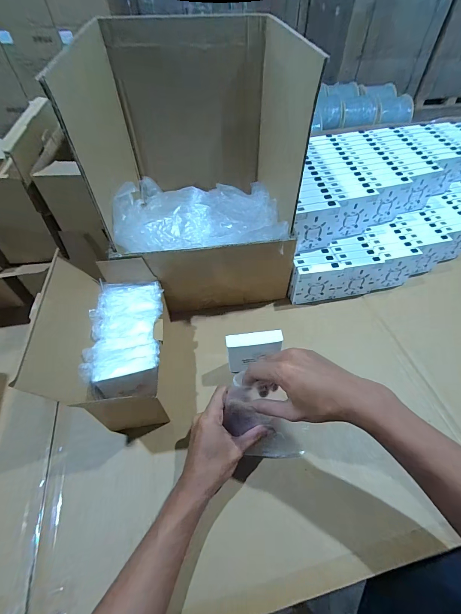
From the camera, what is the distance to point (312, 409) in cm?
29.6

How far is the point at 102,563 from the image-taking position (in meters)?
0.332

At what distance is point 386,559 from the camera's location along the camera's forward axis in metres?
0.319

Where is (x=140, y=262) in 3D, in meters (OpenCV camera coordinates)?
(-0.143, -0.071, 0.471)

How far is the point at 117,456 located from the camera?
0.407m

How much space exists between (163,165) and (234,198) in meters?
0.175

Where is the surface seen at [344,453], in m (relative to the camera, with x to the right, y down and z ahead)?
(0.165, 0.212, 0.399)

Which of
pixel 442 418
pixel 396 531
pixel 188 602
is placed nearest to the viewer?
pixel 188 602

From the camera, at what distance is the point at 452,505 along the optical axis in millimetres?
258

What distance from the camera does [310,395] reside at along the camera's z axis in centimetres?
29.5

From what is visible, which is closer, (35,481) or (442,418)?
(35,481)

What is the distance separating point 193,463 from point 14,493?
24.3 cm

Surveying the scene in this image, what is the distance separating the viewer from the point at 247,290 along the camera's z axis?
0.564 meters

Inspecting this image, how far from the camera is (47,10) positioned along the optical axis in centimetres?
186.9

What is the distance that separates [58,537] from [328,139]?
85.2 cm

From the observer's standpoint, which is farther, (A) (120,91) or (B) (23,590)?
(A) (120,91)

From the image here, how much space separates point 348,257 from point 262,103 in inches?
13.79

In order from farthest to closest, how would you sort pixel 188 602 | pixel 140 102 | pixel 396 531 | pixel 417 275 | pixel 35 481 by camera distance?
pixel 417 275, pixel 140 102, pixel 35 481, pixel 396 531, pixel 188 602

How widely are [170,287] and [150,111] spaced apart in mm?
354

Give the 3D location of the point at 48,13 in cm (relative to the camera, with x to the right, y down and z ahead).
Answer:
(-111.0, -178.9, 187.3)

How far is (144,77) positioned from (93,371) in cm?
52.1

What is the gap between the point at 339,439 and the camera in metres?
0.414

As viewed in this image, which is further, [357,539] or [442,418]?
[442,418]
